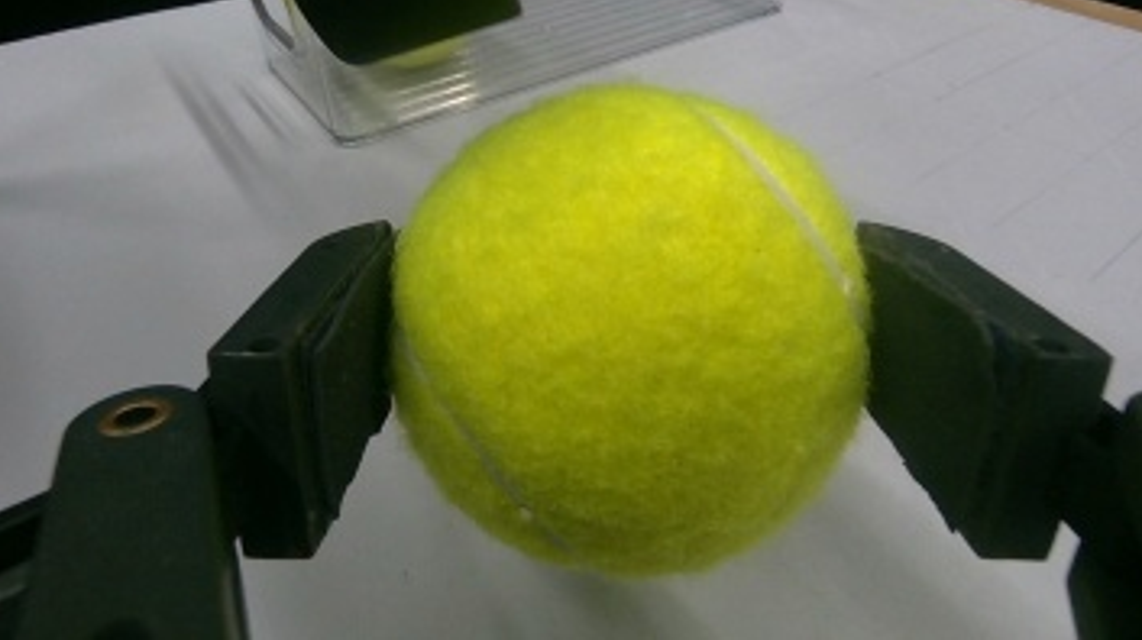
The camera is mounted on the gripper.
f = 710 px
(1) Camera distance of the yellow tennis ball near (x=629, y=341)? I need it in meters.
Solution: 0.060
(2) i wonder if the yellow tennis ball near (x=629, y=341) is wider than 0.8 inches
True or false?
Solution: true
